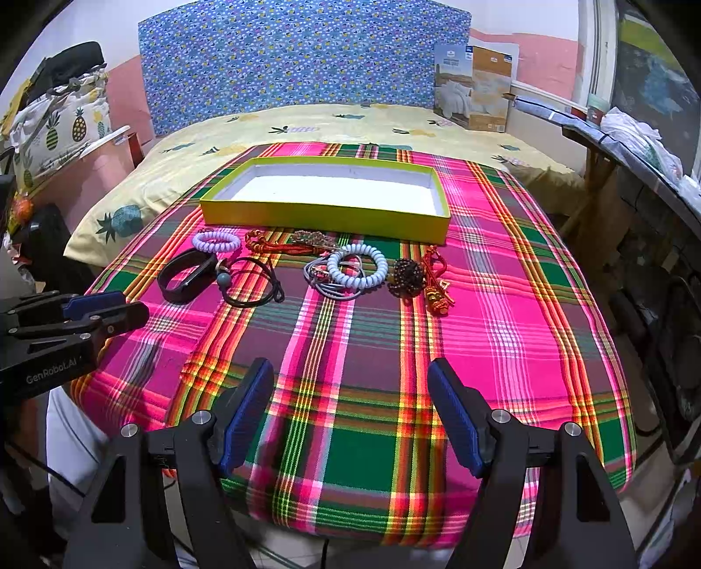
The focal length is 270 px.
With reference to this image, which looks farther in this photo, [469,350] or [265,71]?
[265,71]

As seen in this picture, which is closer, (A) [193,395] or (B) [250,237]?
(A) [193,395]

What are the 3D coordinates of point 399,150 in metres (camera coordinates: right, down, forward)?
(0.103, -0.290, 0.485)

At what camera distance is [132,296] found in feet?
0.67

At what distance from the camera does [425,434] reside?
0.14 meters

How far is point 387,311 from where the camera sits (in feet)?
0.67

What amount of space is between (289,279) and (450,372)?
0.16 metres

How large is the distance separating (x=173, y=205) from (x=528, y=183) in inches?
39.86

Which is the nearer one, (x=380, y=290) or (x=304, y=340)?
(x=304, y=340)

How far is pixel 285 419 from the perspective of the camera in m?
0.14

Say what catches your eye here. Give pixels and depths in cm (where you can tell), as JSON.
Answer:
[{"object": "dark bead bracelet", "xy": [407, 274]}, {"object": "cluttered shelf", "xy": [635, 140]}, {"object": "shallow yellow-green box", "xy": [323, 219], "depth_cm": 26.3}, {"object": "plaid cloth", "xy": [503, 307], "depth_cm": 21.0}, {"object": "lilac coil bracelet", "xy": [217, 241]}, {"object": "black wristband", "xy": [186, 277]}]

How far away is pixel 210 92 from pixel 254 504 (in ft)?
5.50

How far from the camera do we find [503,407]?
0.15 m

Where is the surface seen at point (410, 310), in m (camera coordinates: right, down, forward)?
(0.048, 0.013, 0.205)

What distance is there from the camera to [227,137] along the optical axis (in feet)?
2.85

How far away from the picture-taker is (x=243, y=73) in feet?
3.28

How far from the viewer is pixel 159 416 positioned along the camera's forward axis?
13.2cm

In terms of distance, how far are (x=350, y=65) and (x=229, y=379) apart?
1.65 m
